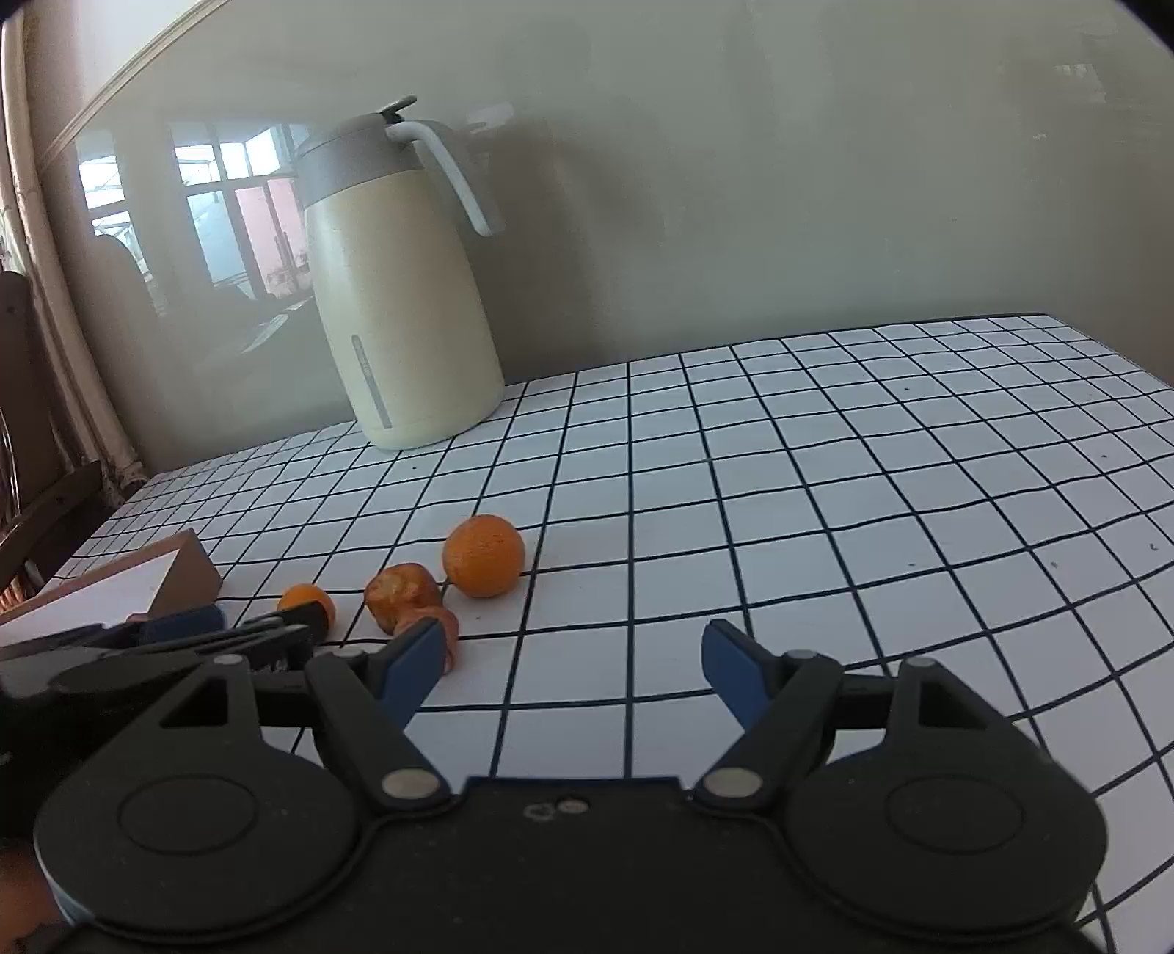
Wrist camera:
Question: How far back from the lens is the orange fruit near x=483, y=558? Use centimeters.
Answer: 23.8 centimeters.

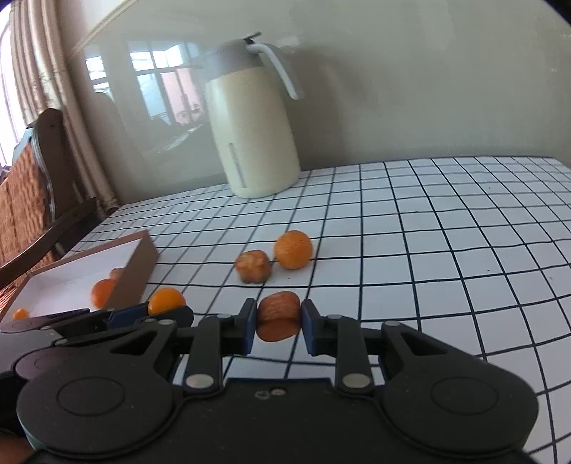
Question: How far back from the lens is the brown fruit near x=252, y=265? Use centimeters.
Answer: 25.4 centimeters.

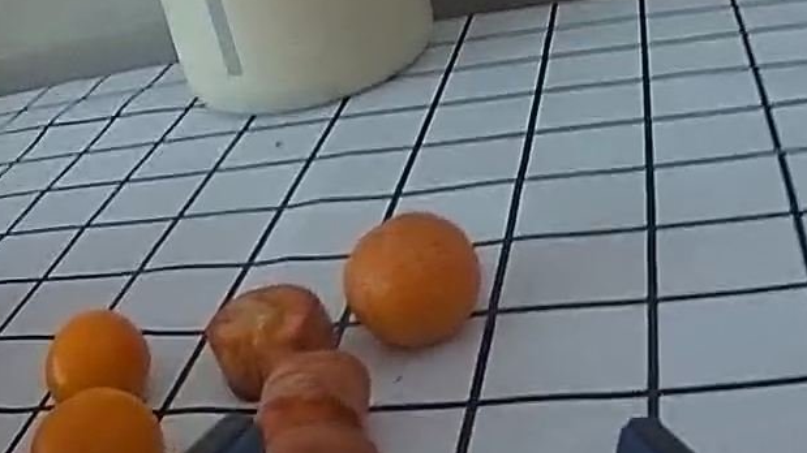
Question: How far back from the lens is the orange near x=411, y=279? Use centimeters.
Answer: 26.3 centimeters.

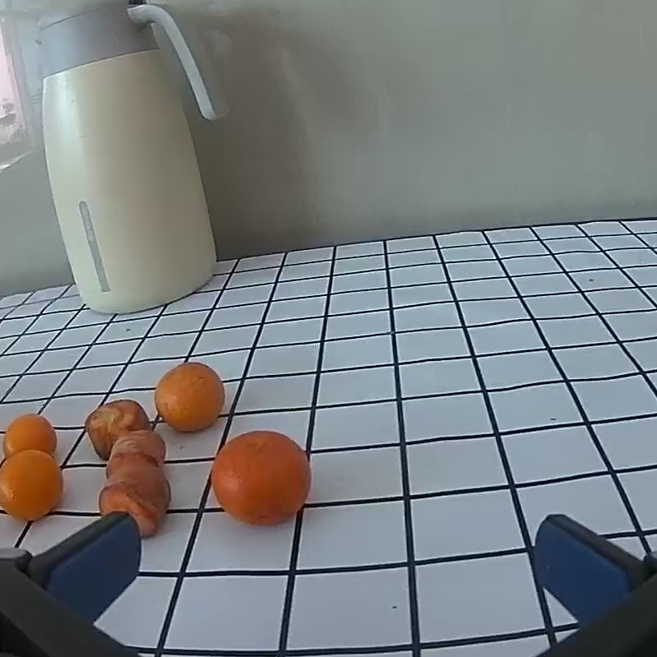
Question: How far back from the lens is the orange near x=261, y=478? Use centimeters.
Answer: 24.4 centimeters.

